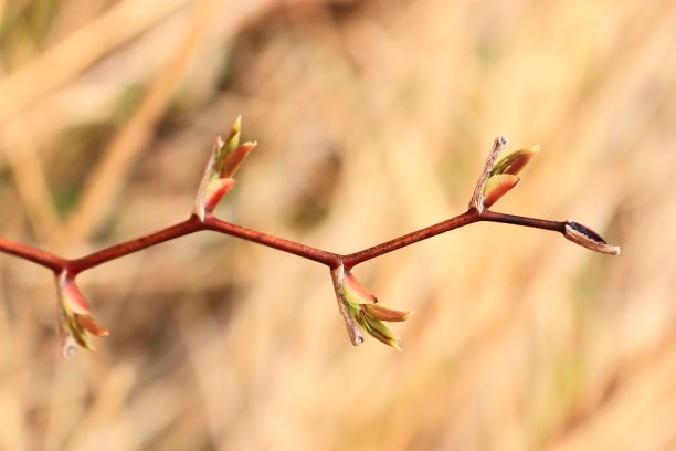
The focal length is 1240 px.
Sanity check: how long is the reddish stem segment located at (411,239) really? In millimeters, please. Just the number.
25
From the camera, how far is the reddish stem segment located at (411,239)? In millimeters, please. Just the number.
212
